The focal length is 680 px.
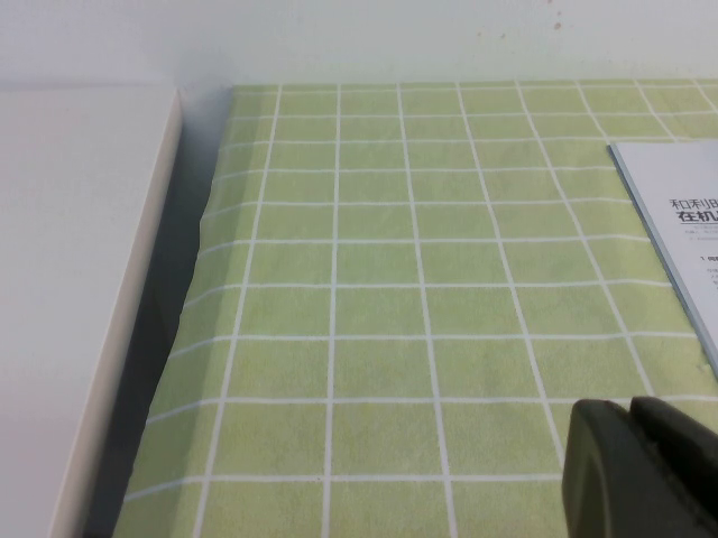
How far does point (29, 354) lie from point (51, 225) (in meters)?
0.12

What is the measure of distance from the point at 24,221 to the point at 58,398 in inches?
6.48

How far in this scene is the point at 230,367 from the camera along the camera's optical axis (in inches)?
13.55

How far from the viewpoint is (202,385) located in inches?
13.25

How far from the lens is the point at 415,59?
581 millimetres

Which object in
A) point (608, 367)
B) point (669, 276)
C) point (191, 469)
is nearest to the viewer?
point (191, 469)

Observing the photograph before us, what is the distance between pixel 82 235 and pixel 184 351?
13.2cm

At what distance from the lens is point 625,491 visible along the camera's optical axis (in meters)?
0.08

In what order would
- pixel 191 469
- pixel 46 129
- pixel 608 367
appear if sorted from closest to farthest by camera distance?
pixel 191 469, pixel 608 367, pixel 46 129

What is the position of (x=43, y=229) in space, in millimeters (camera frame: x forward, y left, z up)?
(442, 202, 32)

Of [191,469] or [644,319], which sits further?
[644,319]

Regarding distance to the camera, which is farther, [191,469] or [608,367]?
[608,367]

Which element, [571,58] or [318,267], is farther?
[571,58]

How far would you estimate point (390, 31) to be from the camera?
56.5 centimetres

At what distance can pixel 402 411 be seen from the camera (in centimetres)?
32.0

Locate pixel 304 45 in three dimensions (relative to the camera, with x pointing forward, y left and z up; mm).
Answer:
(575, 42, 197)

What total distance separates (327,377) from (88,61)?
0.41 metres

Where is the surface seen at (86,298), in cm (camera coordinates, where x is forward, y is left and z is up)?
(39.2, 15.4, -1.2)

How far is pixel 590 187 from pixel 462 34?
18.9 cm

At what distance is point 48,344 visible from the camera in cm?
36.4

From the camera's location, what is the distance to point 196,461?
0.30 meters

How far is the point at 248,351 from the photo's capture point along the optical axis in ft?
1.16

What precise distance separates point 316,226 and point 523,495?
21.7cm
